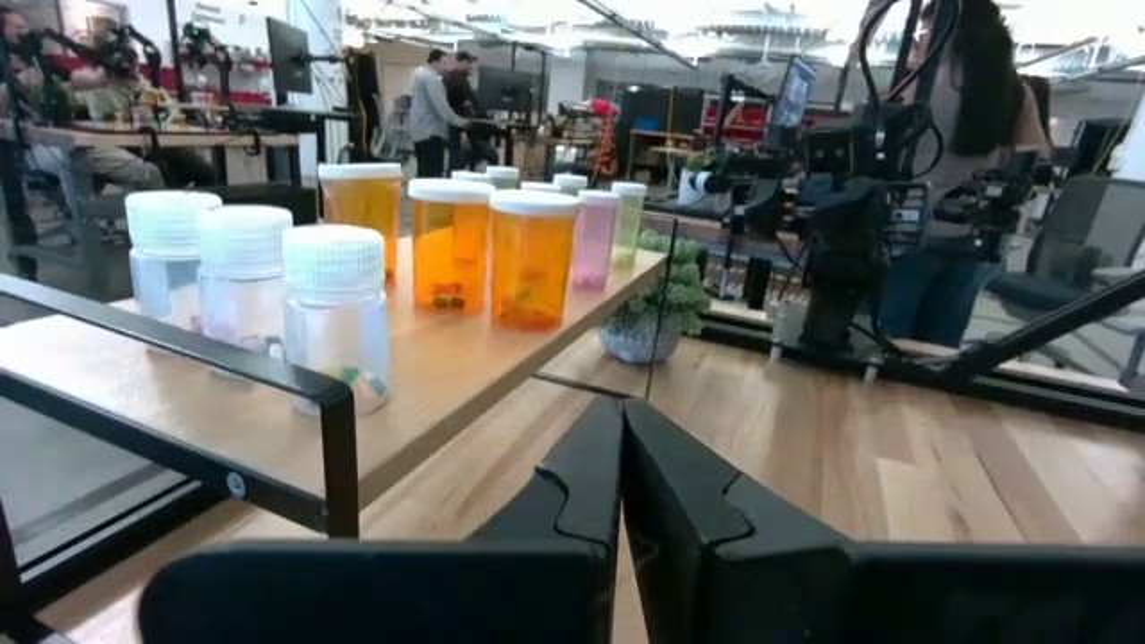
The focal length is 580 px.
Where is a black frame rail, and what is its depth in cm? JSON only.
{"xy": [328, 516], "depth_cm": 16.0}
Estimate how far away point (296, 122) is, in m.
3.269
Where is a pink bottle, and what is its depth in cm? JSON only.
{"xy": [598, 203], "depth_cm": 36.7}
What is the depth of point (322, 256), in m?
0.189
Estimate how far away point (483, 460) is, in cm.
44.7
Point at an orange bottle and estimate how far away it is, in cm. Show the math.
Location: (451, 203)
Edges: (440, 310), (452, 180)
Apparent size = √((452 - 440)² + (310 - 180)²) = 131 px
Real size ≈ 6.9 cm
Depth = focal length · real size / apparent size = 580 · 6.9 / 131 = 30.5 cm
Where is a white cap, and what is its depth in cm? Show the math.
Location: (165, 211)
Edges: (173, 192), (173, 258)
Apparent size = 258 - 192 = 66 px
Real size ≈ 2.7 cm
Depth = focal length · real size / apparent size = 580 · 2.7 / 66 = 23.7 cm
